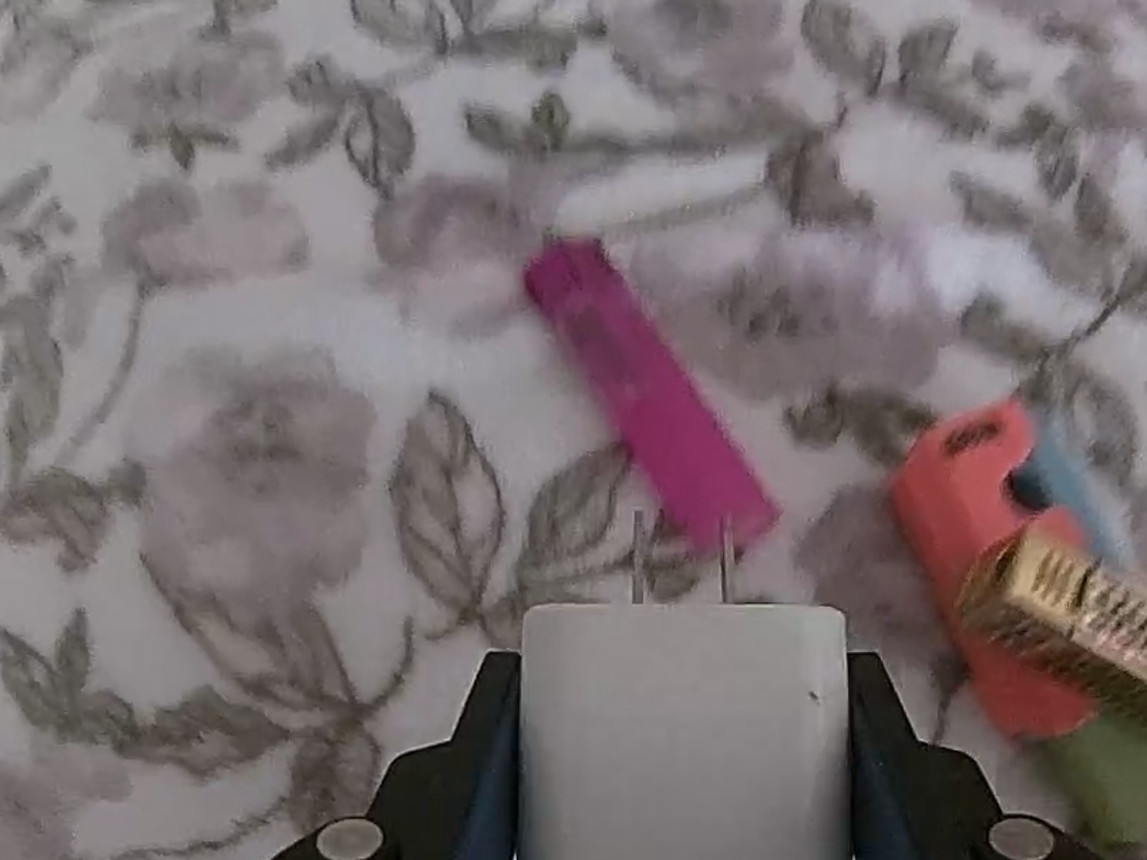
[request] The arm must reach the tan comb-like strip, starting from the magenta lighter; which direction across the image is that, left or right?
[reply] Right.
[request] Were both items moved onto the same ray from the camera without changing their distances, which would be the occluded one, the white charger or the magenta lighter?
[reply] The magenta lighter.
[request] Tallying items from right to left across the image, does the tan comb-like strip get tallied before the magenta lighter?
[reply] Yes.
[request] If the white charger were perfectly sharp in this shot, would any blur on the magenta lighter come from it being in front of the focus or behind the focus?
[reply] Behind the focus.
